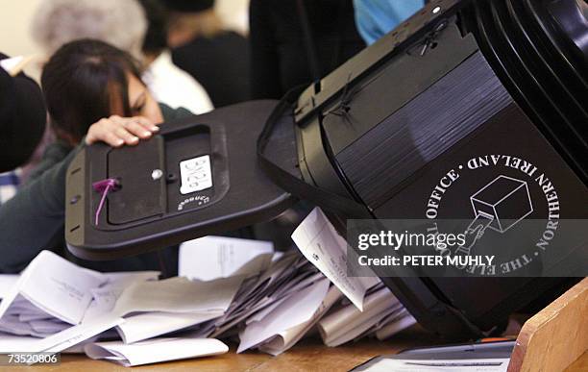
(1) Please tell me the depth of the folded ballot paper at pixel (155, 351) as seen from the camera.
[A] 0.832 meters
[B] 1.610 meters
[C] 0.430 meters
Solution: B
